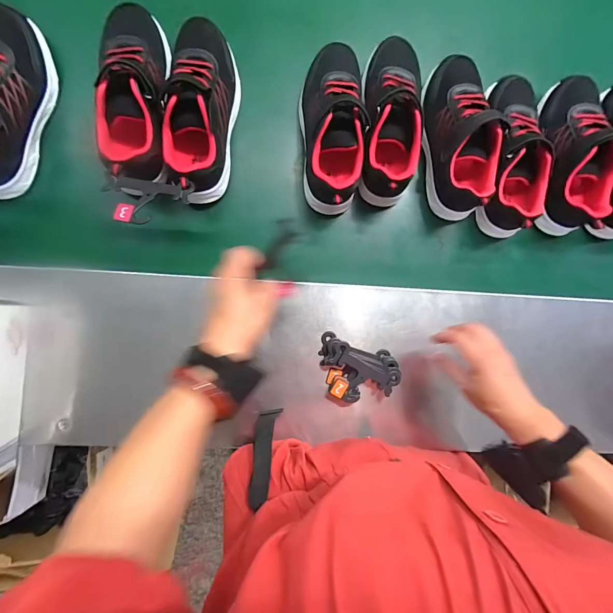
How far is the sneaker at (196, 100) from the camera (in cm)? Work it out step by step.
Edges: (214, 23), (188, 203)
True span across the view ≈ 24.6 cm
Apparent span = √((214 − 188)² + (203 − 23)²) = 182 px
Focal length ≈ 320 px
Depth = focal length × true span / apparent span = 320 × 24.6 / 182 = 43.3 cm
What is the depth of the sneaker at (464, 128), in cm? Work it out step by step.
Edges: (462, 54), (462, 220)
True span across the view ≈ 23.8 cm
Apparent span = 220 − 54 = 166 px
Depth = focal length × true span / apparent span = 320 × 23.8 / 166 = 45.9 cm
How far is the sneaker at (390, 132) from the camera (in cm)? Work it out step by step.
Edges: (395, 35), (387, 208)
True span across the view ≈ 24.6 cm
Apparent span = √((395 − 387)² + (208 − 35)²) = 173 px
Depth = focal length × true span / apparent span = 320 × 24.6 / 173 = 45.5 cm
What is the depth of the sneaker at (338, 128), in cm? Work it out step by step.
Edges: (333, 42), (333, 215)
True span across the view ≈ 24.6 cm
Apparent span = 215 − 42 = 173 px
Depth = focal length × true span / apparent span = 320 × 24.6 / 173 = 45.5 cm
